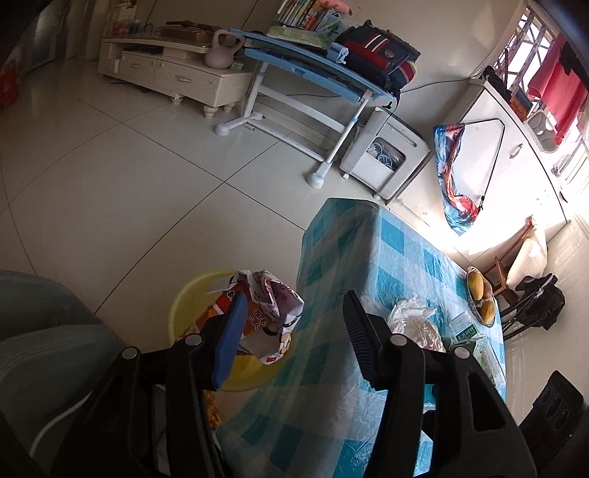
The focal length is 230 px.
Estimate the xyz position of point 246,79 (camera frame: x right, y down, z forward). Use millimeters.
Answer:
(-275, -947, 1097)

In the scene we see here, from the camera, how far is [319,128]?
1.344 m

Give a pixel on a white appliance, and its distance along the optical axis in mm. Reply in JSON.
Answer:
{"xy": [383, 161], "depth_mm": 1128}

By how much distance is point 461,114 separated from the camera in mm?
788

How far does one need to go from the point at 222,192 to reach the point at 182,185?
0.165 metres

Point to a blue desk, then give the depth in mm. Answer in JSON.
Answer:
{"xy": [313, 66], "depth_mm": 783}

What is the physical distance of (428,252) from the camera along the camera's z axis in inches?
15.10

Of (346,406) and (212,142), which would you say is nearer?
(346,406)

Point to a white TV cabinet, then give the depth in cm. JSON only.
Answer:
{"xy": [165, 74], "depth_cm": 96.9}

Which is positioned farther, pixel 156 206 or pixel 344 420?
pixel 156 206

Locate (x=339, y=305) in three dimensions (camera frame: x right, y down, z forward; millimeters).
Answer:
(61, 88, 283)

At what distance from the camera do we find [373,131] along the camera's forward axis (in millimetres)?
1012

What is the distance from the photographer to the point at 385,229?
357mm

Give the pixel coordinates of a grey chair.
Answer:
[44, 349]

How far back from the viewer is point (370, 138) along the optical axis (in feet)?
3.448

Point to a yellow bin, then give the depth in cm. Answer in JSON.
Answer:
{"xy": [191, 294], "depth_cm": 36.4}

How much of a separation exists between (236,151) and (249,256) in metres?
0.601

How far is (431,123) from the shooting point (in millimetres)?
1039

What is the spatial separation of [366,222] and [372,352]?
12.63 inches

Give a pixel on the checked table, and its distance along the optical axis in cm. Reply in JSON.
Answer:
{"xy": [398, 257], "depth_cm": 33.2}

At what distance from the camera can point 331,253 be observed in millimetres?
437

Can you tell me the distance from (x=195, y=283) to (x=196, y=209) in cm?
47.5

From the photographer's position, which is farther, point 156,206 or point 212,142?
point 212,142
